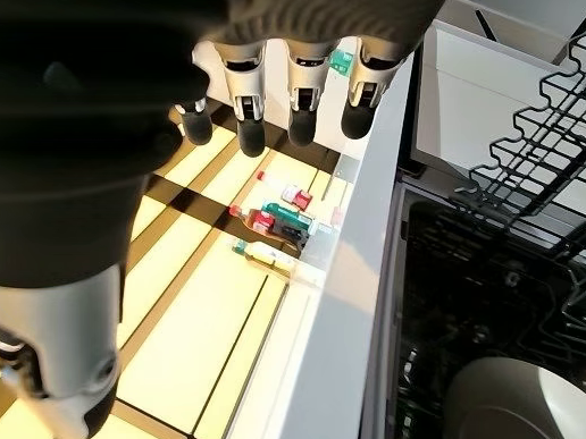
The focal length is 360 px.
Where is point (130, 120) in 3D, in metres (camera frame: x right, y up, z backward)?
(-0.028, 0.017, -0.059)

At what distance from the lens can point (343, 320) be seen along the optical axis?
221 millimetres

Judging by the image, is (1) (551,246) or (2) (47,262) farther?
(1) (551,246)

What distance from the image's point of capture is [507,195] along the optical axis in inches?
19.34

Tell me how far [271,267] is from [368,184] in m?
0.697

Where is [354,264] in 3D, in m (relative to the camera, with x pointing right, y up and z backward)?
(0.045, -0.033, -0.265)

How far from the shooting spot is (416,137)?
57.0cm

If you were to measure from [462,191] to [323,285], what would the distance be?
0.359 m

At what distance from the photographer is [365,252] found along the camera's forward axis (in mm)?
281

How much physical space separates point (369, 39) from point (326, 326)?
0.528 ft

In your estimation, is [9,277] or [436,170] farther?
[436,170]

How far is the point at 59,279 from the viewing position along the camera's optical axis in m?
0.061

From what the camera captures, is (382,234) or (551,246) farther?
(551,246)

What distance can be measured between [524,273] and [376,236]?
36.5 centimetres

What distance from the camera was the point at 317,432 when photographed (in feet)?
0.541

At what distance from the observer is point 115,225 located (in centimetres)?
6.3

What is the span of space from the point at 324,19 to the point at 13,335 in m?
0.090

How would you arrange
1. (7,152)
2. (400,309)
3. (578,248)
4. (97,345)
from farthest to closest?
1. (578,248)
2. (400,309)
3. (97,345)
4. (7,152)

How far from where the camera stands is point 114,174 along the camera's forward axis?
58mm

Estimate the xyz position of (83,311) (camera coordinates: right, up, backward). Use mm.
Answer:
(-41, -18, -66)

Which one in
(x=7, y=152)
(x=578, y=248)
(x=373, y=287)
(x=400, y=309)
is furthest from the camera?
(x=578, y=248)

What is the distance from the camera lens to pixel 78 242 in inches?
2.34

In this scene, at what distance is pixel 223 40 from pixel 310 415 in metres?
0.162
